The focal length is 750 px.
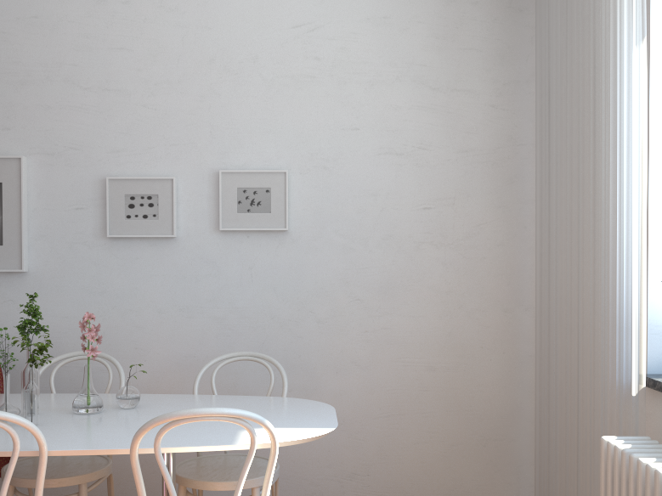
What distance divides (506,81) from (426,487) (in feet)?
6.28

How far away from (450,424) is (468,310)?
1.76 feet

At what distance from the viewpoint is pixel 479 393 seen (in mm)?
3485

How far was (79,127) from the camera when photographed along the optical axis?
136 inches

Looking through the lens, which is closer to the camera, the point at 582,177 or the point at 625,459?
the point at 625,459

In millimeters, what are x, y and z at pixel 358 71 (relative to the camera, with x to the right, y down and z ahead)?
(124, -807, 3502)

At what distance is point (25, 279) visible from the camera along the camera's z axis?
3.43 metres

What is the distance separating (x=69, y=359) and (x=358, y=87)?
1.76 m

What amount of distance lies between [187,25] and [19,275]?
139 cm

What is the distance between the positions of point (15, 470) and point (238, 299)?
1187mm

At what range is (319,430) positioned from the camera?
2303 millimetres

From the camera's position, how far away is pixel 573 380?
2.85m

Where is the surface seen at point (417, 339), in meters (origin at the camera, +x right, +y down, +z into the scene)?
(0.40, 0.42, 3.48)

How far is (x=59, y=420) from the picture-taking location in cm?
243

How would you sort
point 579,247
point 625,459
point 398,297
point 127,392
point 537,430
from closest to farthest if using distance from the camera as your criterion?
point 625,459 < point 127,392 < point 579,247 < point 537,430 < point 398,297

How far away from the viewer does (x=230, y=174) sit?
3.43 meters

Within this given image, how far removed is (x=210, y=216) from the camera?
346 centimetres

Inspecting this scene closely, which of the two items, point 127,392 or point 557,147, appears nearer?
point 127,392

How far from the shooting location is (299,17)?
11.5ft

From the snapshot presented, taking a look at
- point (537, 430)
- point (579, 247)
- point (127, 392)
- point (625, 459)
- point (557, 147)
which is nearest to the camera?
point (625, 459)

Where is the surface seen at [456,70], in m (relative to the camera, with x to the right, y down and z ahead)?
(0.58, -0.81, 3.51)

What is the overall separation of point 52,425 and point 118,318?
44.2 inches
